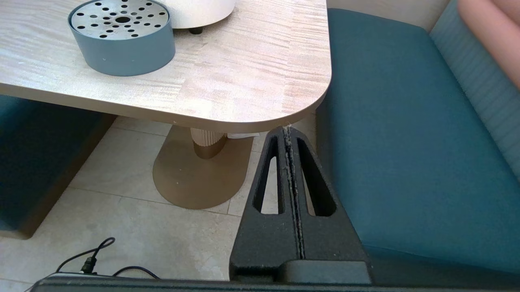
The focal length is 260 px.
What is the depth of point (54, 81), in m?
0.32
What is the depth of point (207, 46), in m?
0.41
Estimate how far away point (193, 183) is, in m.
1.07
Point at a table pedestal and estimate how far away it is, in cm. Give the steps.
Location: (197, 181)
Edge pixels: (154, 162), (244, 176)
Span in the image = √((244 - 154)² + (176 - 162)²) = 91 px
Physical span ≈ 38.7 cm
Distance from the camera = focal length × physical span / span in the image = 260 × 38.7 / 91 = 110.6 cm
